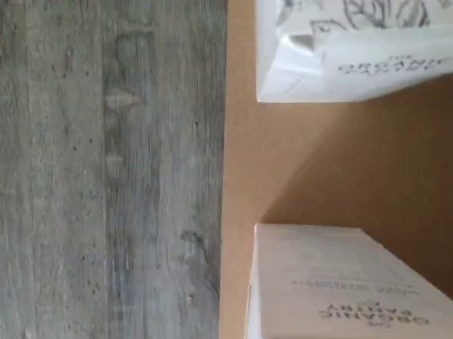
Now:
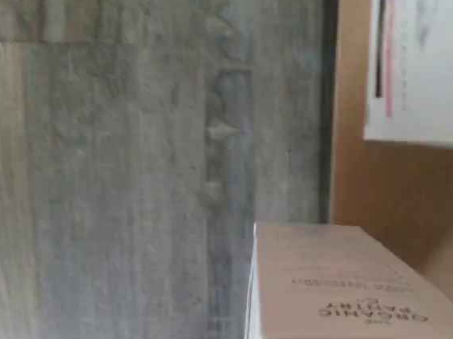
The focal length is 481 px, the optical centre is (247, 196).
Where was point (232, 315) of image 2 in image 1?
[136, 304]
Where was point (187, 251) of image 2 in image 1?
[84, 232]
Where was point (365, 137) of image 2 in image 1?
[257, 98]
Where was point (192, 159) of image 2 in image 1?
[89, 131]
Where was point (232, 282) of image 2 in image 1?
[135, 267]
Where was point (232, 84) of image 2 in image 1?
[132, 49]
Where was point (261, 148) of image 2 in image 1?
[166, 120]
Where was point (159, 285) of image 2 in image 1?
[54, 270]
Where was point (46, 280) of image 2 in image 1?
out of view
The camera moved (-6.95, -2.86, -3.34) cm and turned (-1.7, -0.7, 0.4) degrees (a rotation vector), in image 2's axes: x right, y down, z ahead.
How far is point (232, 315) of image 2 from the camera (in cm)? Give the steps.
Same point in image 1: (136, 304)
Lens distortion: small
Without the rotation = (136, 304) rotated by (1.7, 0.7, -0.4) degrees = (144, 290)
Shift in x = 144 - 232 = -88 px
Pixels from centre = 144 - 247 = -103 px
Depth = (focal length * move right - pixels from centre * move ahead) / shift = (481 * (-6.95) - (-103) * (-3.34)) / (-88) = (-3342.95 - 344.02) / (-88) = -3686.97 / (-88) = 41.9 cm
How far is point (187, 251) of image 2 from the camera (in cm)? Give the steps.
Same point in image 1: (84, 232)
Lens distortion: small
Without the rotation = (84, 232) rotated by (1.7, 0.7, -0.4) degrees = (91, 219)
Shift in x = 91 - 187 = -96 px
Pixels from centre = 91 - 247 = -156 px
Depth = (focal length * move right - pixels from centre * move ahead) / shift = (481 * (-6.95) - (-156) * (-3.34)) / (-96) = (-3342.95 - 521.04) / (-96) = -3863.99 / (-96) = 40.2 cm
